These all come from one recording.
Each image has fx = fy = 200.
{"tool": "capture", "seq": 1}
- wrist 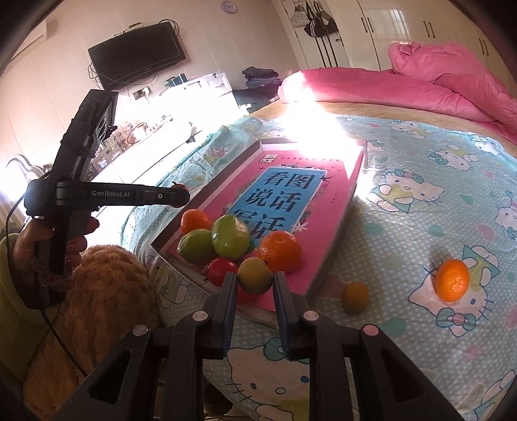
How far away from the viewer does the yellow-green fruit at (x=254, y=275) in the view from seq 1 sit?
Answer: ~4.4 inches
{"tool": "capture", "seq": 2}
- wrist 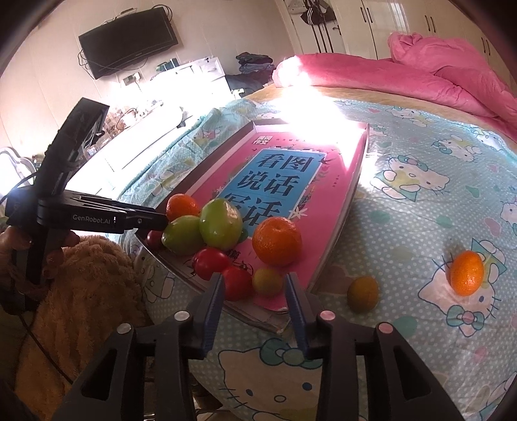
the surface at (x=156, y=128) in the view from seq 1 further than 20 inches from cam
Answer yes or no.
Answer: yes
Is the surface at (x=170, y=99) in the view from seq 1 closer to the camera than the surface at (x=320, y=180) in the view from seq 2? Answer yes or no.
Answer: no
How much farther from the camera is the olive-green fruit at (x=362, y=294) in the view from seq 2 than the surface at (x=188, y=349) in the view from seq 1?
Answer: 2.6 inches
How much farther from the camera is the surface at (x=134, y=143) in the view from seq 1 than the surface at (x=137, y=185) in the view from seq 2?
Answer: 31.1 inches
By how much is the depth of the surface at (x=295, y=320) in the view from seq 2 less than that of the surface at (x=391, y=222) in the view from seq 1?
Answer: 4.3 inches
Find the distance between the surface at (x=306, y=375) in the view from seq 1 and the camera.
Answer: ~4.4 inches
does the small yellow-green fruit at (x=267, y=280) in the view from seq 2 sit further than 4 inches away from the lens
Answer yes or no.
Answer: yes
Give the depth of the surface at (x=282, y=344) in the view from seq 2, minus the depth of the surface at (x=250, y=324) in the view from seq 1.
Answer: -1.5 inches
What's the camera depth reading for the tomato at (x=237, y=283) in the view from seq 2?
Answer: ~5.6 inches
